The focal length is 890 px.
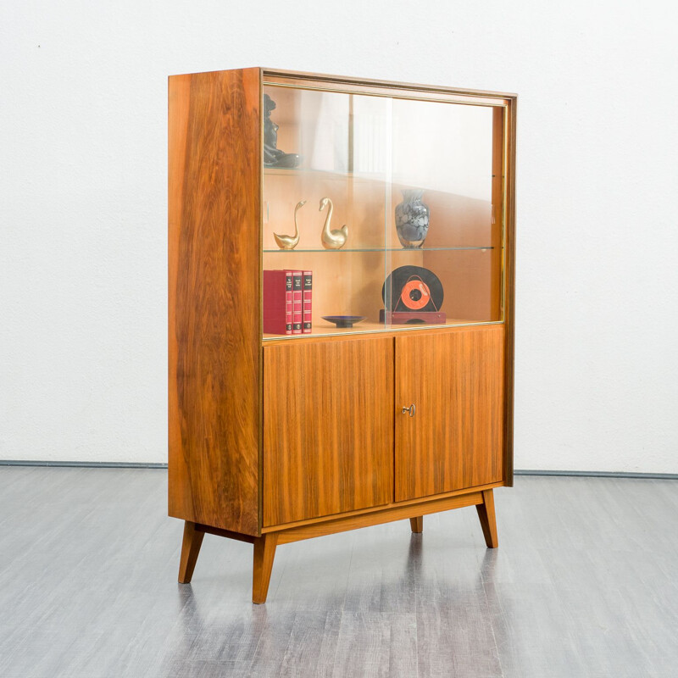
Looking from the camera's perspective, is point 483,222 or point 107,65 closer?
point 483,222

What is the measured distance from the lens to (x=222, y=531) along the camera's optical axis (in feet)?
9.45

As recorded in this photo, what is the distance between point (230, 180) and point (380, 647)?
144 cm

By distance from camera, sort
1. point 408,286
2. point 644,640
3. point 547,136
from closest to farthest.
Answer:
point 644,640
point 408,286
point 547,136

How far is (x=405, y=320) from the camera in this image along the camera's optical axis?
3.17 meters

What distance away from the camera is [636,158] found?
4344 millimetres

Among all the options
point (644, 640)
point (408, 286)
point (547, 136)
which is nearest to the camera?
point (644, 640)

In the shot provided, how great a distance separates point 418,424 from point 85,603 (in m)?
1.24

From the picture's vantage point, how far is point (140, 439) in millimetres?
4531

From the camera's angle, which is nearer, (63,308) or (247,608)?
(247,608)

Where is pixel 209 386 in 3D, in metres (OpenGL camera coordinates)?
(-0.41, -0.15, -2.81)

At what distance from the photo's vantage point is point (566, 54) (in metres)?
4.31

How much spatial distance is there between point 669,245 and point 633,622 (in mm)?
2278

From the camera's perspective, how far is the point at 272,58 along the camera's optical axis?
434 cm

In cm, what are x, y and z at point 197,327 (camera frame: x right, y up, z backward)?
(-45, 4, -282)

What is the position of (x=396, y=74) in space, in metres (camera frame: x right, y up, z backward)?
(0.28, 1.29, -4.33)

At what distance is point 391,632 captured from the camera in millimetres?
2598

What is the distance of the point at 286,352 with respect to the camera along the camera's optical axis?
278 cm

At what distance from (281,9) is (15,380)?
2.29m

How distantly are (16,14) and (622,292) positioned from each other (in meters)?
3.31

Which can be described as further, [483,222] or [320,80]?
[483,222]

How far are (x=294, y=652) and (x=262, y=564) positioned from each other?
0.39m

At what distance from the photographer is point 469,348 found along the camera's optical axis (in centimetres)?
323
